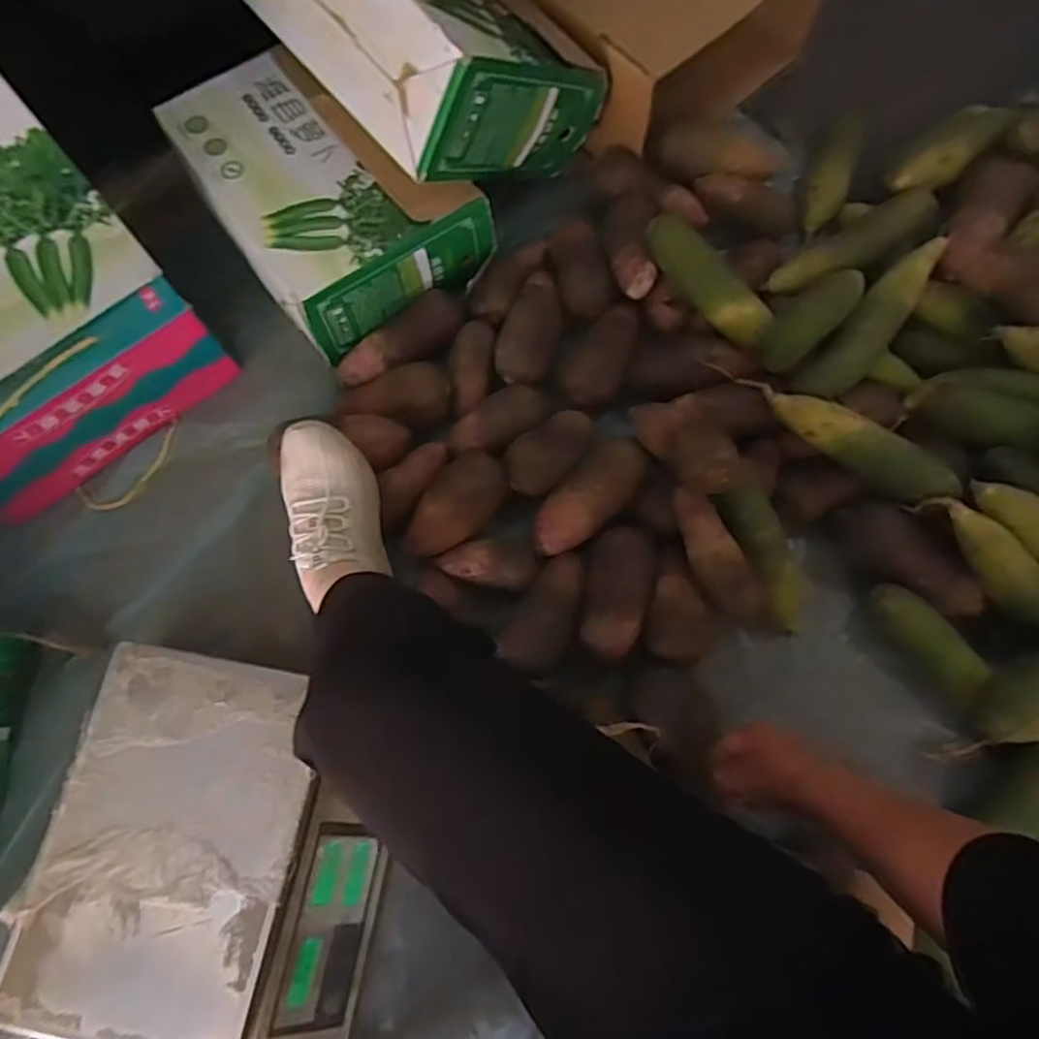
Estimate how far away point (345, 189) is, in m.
0.799
